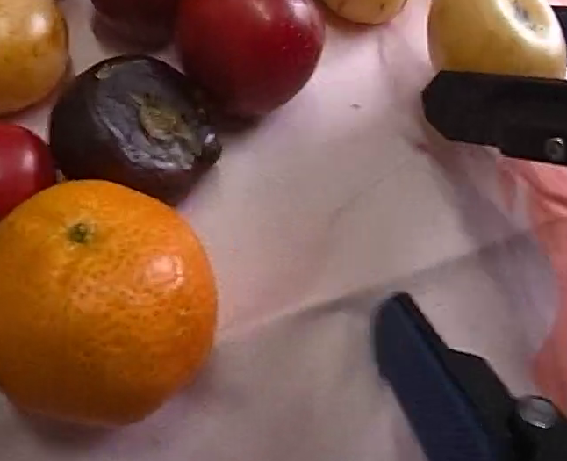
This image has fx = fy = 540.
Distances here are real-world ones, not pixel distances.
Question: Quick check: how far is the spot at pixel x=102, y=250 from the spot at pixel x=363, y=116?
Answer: ~92 millimeters.

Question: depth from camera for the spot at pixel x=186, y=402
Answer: ~109 millimeters.

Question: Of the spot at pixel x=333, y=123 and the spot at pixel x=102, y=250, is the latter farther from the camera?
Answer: No.

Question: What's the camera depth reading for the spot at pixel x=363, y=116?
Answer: ~151 millimeters.

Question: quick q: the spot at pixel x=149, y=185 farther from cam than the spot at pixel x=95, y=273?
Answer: Yes.

